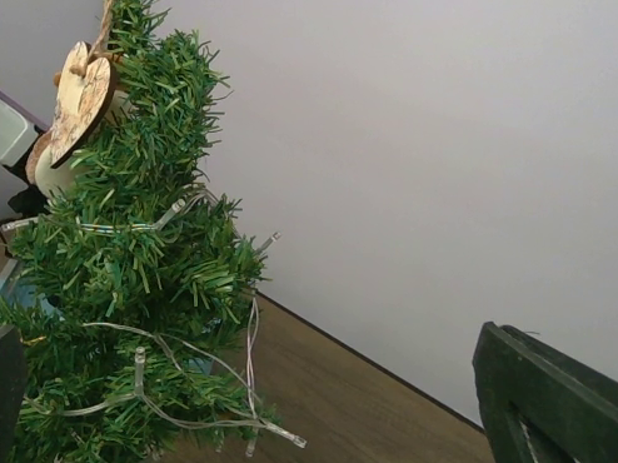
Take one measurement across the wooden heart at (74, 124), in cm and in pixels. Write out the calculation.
Actual size ≈ 6.3 cm
Endpoints: (63, 162), (94, 60)
Apparent size = √((94 − 63)² + (162 − 60)²) = 107 px
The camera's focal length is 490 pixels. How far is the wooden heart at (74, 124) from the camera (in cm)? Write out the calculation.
Depth = focal length × actual size / apparent size = 490 × 6.3 / 107 = 28.9 cm
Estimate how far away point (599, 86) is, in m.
0.578
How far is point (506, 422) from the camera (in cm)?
8.4
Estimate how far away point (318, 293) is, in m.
0.846
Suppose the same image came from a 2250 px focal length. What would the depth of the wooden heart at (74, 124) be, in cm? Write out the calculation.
Depth = focal length × actual size / apparent size = 2250 × 6.3 / 107 = 132.5 cm
